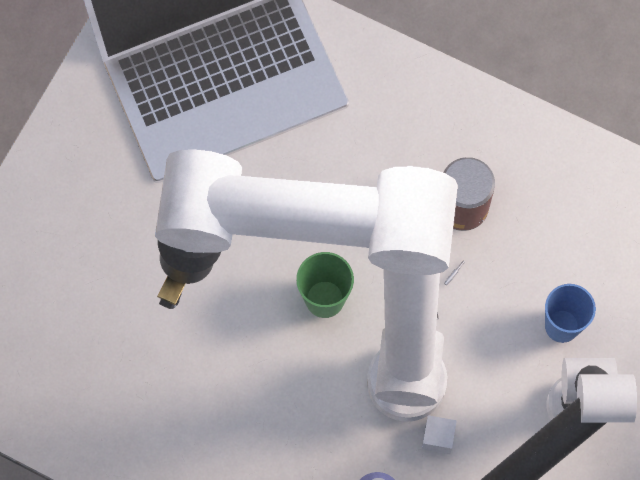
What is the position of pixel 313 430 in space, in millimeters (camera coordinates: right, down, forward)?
(-9, 261, 2695)

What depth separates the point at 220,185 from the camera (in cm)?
210.5

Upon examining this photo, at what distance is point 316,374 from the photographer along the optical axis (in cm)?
271.9

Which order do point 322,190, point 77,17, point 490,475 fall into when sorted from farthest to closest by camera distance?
point 77,17 > point 490,475 > point 322,190

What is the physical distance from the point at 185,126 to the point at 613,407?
2.595ft

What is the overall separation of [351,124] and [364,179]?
8.6 centimetres

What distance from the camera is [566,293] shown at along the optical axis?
268.4 centimetres

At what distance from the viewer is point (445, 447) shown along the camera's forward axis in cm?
264.8

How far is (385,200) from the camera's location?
2.012 m

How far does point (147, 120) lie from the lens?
2.817 metres

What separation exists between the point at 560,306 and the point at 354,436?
33.9cm

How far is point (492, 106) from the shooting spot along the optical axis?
283.8 cm

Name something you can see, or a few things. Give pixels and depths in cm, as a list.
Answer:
- block [439, 434]: 265.3 cm
- laptop [213, 72]: 284.0 cm

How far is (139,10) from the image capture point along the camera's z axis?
2.769 meters

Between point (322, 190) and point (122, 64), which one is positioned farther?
point (122, 64)

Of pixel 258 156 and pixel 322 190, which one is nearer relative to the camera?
pixel 322 190

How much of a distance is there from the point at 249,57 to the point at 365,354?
1.543 ft

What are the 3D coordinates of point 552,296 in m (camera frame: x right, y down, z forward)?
(0.316, 0.077, 2.669)
